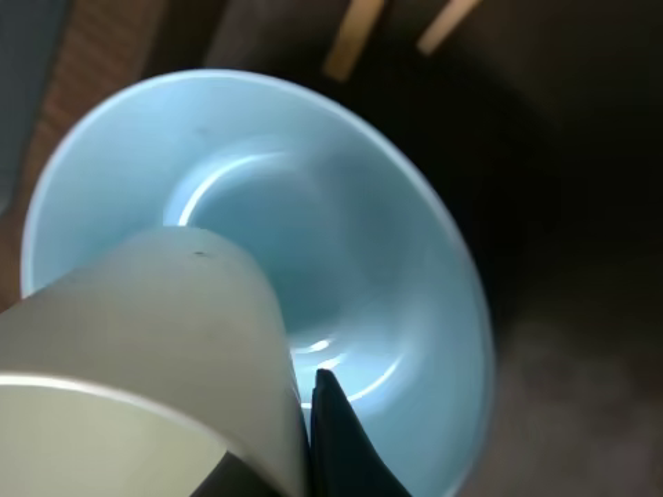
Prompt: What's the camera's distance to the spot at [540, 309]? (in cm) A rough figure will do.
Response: 13

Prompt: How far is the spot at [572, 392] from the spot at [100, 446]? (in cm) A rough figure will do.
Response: 12

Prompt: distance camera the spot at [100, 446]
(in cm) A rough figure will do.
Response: 10

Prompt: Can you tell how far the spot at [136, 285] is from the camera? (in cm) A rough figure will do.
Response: 8

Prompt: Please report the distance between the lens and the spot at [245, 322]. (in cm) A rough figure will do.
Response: 9

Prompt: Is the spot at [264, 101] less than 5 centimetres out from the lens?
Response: No

